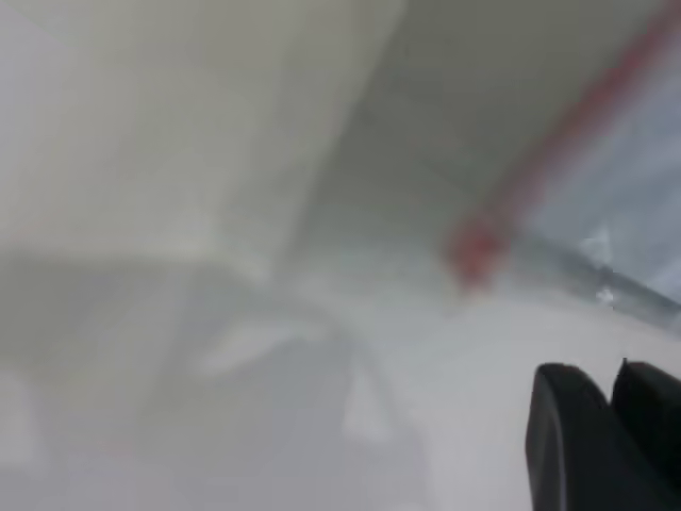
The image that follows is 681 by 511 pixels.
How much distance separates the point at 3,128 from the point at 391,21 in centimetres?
13.9

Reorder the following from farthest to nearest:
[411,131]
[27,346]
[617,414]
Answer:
[411,131]
[27,346]
[617,414]

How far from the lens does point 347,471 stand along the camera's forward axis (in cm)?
23.6

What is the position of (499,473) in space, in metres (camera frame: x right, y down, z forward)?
(0.060, 0.082, 0.258)

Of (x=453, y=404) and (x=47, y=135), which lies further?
(x=453, y=404)

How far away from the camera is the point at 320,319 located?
0.769ft

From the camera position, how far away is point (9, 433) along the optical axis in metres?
0.20

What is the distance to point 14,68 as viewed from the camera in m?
0.20

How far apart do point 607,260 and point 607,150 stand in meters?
0.05

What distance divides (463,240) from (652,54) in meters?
0.12

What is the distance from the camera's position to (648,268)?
0.940 ft

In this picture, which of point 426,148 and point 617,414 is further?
point 426,148

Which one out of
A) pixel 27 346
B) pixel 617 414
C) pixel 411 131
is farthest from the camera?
pixel 411 131

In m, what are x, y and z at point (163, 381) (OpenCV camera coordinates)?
(-0.061, 0.039, 0.215)

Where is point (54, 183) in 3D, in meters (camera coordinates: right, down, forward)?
(-0.092, -0.025, 0.206)

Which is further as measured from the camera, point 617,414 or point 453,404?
point 453,404

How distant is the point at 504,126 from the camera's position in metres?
0.26

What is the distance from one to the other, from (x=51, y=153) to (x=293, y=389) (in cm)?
11.0

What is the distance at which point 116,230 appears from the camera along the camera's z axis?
0.695 feet

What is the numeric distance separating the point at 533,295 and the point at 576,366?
0.04 meters

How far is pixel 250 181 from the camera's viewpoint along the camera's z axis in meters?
0.23

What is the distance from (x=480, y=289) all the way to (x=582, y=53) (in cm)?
11.0

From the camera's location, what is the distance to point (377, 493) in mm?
240
